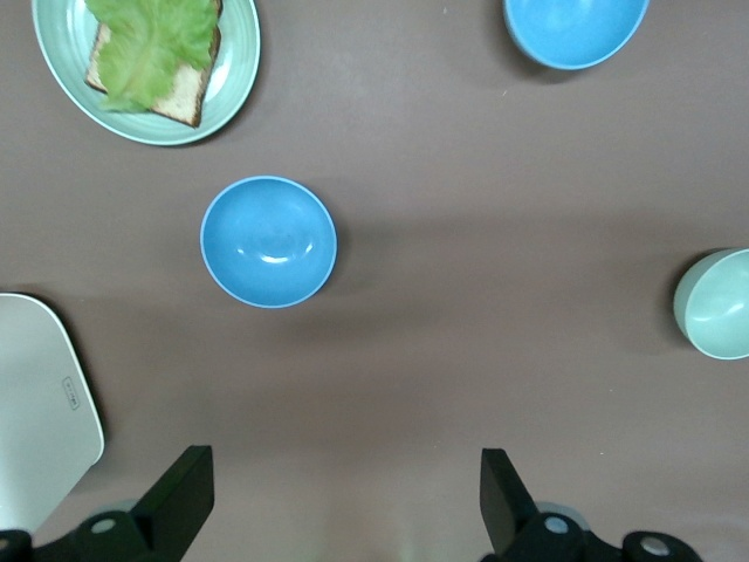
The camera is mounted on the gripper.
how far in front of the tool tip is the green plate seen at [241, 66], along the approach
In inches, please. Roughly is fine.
12

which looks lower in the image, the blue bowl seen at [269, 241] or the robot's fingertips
the robot's fingertips

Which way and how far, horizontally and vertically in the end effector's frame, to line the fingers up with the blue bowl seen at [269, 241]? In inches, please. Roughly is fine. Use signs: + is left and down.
(4, -3)

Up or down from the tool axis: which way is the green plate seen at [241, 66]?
up

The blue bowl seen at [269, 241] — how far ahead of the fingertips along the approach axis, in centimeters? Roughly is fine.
33

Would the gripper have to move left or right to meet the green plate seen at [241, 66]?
left

